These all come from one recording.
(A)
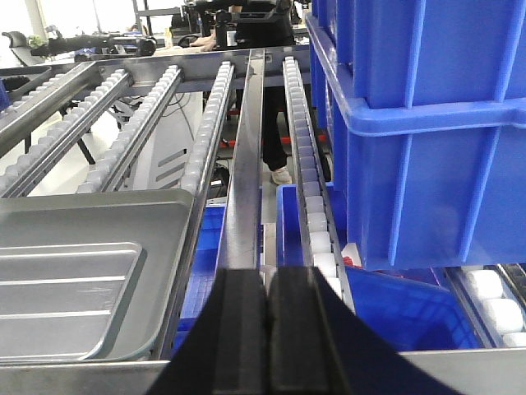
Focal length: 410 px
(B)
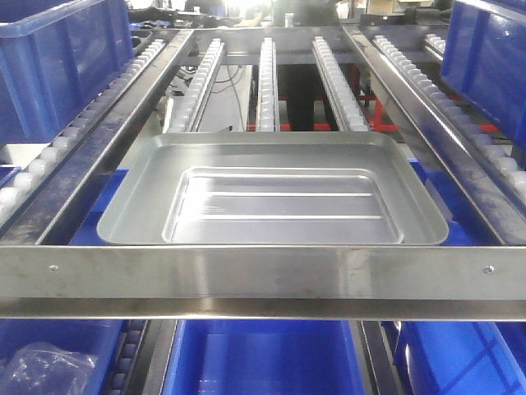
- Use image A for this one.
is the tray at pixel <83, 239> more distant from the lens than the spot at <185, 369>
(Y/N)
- Y.
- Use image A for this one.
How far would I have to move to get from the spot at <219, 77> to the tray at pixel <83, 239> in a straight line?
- That's roughly 0.701 m.
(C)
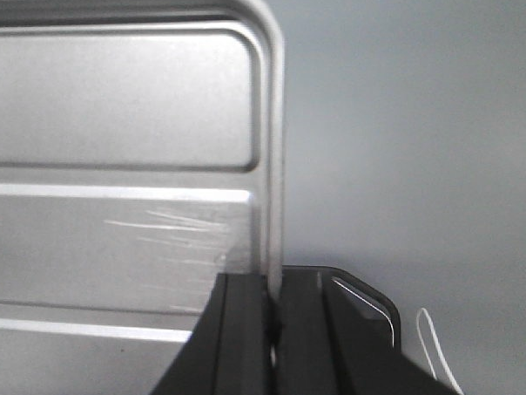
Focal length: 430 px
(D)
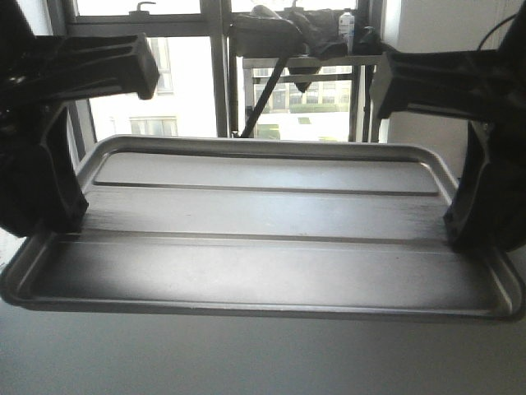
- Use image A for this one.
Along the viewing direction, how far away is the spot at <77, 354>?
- Roughly 0.316 m.
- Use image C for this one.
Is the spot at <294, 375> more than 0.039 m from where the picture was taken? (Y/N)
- Y.
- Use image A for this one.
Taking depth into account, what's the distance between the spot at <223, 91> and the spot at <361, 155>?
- Approximately 0.649 m.
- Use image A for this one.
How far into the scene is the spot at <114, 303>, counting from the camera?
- Close to 0.362 m.
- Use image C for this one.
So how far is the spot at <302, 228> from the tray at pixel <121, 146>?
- I'd say 0.925 m.
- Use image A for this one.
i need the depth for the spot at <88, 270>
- About 0.408 m.
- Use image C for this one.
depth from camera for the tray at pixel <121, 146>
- It's 0.133 m away.
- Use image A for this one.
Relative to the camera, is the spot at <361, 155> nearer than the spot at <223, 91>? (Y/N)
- Y.
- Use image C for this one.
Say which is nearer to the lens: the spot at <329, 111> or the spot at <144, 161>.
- Closer: the spot at <144, 161>
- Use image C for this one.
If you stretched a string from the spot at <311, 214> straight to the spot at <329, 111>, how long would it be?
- ~0.251 m
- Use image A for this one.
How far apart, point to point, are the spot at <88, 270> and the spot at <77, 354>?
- roughly 0.108 m
